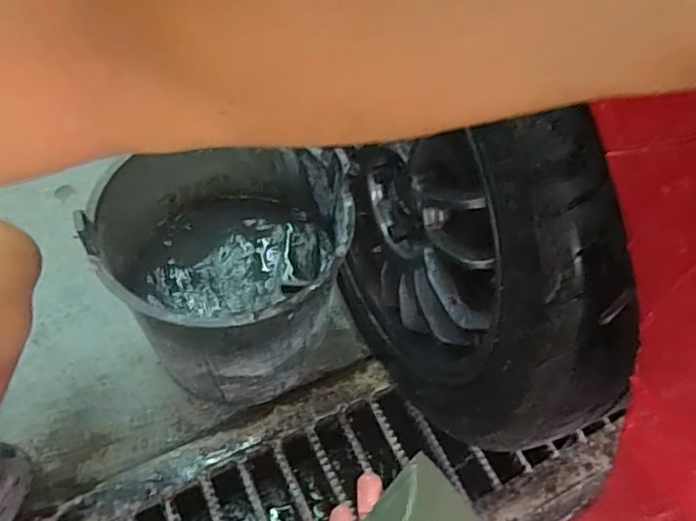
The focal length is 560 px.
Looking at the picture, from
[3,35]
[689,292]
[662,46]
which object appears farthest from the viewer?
[689,292]

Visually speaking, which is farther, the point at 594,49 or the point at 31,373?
the point at 31,373

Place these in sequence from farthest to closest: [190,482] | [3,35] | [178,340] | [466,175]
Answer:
[190,482]
[178,340]
[466,175]
[3,35]

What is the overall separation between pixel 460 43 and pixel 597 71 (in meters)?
0.049

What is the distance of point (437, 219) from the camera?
59.2cm

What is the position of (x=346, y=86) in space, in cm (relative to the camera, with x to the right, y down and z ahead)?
(0.0, -5.7, 18.4)

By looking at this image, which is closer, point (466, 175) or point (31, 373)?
point (466, 175)

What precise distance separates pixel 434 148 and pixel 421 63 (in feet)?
1.316

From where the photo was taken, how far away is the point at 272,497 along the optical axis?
0.870 m

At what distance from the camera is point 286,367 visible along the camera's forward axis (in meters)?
0.763

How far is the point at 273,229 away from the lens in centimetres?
79.0

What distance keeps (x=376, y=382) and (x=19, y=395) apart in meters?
0.517

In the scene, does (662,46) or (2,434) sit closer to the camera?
(662,46)

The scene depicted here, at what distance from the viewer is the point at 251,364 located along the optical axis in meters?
0.695

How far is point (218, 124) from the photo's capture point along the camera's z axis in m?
0.190

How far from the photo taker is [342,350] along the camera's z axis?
2.898 feet

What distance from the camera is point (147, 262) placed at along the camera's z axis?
789 mm

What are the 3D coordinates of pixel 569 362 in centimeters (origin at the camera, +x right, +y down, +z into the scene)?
(17.7, 8.1, 44.8)

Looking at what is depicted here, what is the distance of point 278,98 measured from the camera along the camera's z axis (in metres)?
0.184

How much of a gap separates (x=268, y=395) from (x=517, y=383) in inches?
16.66

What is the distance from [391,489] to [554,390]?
0.169 m

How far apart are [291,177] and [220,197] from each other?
0.114 m

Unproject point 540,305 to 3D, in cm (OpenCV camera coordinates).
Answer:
(14.8, 3.5, 43.3)
